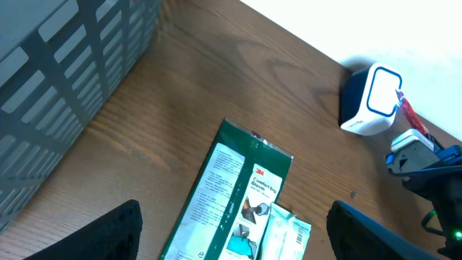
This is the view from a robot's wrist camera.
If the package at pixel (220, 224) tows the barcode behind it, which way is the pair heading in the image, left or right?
left
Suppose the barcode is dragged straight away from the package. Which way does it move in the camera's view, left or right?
right
